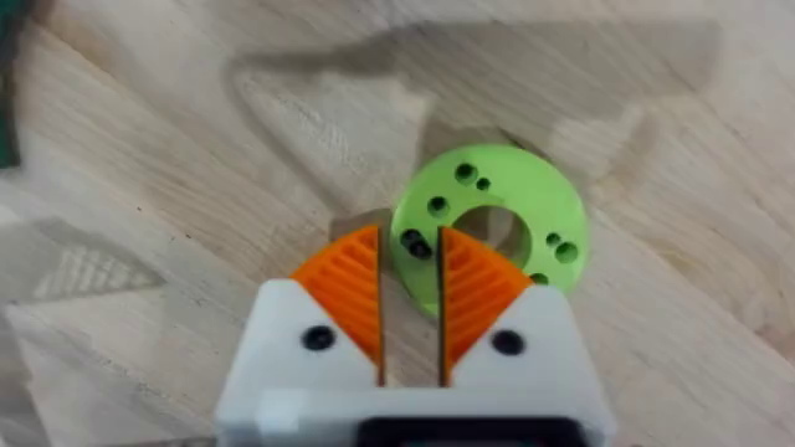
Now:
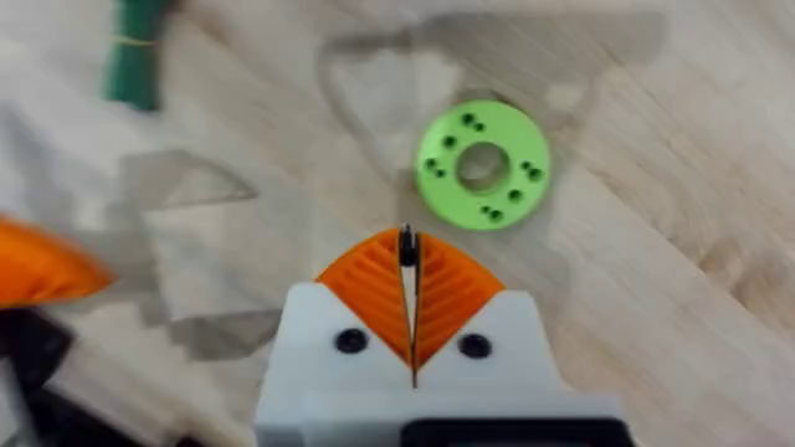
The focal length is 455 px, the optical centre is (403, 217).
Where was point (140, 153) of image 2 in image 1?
out of view
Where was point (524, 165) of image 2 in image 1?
[550, 239]
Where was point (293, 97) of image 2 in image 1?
[210, 142]
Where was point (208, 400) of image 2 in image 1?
out of view
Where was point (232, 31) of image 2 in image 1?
[115, 49]
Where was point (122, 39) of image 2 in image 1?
out of view
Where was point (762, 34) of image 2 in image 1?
out of view
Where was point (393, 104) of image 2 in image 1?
[355, 151]
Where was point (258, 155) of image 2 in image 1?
[164, 226]
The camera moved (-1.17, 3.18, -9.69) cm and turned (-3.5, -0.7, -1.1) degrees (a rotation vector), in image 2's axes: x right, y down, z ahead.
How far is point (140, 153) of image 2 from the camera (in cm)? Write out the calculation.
Same point in image 1: out of view, so can't triangulate
Depth: about 32.0 cm
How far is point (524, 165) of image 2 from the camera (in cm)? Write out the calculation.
Same point in image 1: (550, 239)
Lens distortion: small
With the camera's turn undone = (550, 239) rotated by (3.5, 0.7, 1.1) degrees = (556, 214)
Parallax in y = 214 - 165 = 49 px
Pixels from centre = 214 - 217 = -3 px
Depth = (focal length * move down - pixels from centre * move ahead) / parallax = (455 * 3.18 - (-3) * (-9.69)) / 49 = (1446.9 - 29.07) / 49 = 1417.83 / 49 = 28.9 cm
